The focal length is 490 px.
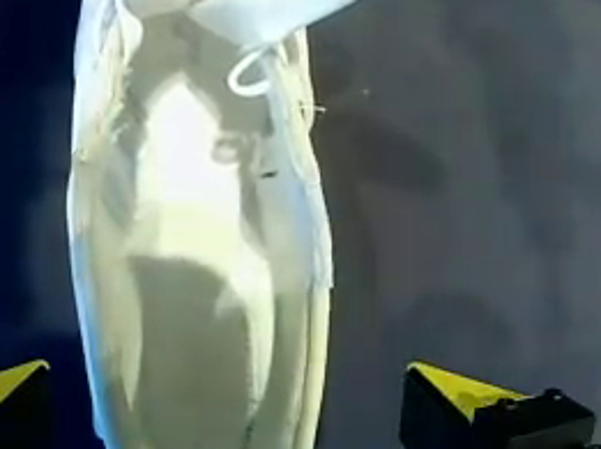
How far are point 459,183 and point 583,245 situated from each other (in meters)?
0.109

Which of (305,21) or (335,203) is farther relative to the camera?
(335,203)

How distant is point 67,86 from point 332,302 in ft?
0.555

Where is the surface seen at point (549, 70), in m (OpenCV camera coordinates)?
(0.176, -0.102, 0.294)

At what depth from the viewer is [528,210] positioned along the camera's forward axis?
0.273m

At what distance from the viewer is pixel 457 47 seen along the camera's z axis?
27.3 cm

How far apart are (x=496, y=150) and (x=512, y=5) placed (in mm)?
114

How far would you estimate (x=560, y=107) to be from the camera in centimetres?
29.2

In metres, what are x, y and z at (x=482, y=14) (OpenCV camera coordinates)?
(0.124, -0.134, 0.283)

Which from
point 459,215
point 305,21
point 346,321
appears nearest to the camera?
point 305,21

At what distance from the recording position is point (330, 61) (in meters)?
0.250

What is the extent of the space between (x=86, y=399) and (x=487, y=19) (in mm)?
321

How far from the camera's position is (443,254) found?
0.835 feet

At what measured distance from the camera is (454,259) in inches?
10.08

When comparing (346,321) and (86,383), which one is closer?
(86,383)

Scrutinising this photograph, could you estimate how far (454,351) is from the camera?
9.86 inches

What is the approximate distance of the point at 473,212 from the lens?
0.262 m

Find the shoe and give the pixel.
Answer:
(210, 277)
